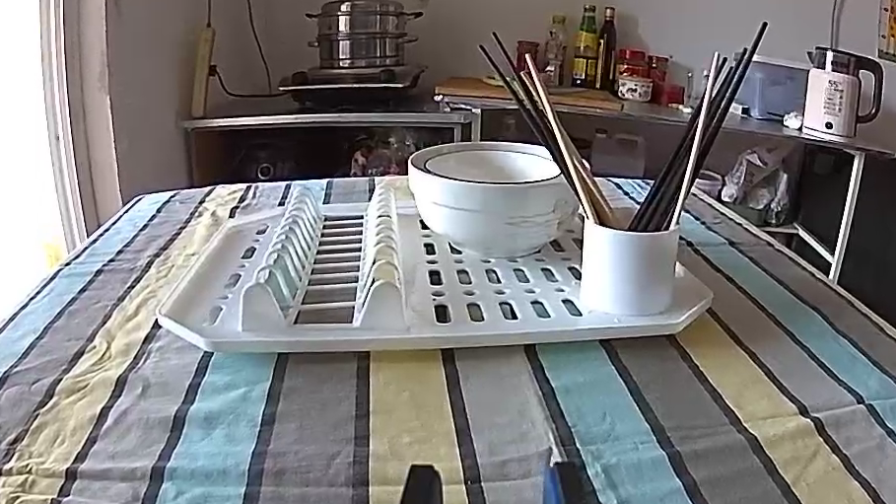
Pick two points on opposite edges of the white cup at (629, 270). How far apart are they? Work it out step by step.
Actual size ≈ 6.4 cm
Endpoints: (582, 266), (674, 274)
Size in pixels = √((674 - 582)² + (274 - 266)²) = 92 px
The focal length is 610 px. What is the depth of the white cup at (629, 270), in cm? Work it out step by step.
Depth = focal length · actual size / size in pixels = 610 · 6.4 / 92 = 42.4 cm
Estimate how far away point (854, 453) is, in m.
0.30
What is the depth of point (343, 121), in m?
1.33
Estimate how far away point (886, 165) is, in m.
1.56
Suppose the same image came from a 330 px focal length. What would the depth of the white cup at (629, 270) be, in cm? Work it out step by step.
Depth = focal length · actual size / size in pixels = 330 · 6.4 / 92 = 23.0 cm
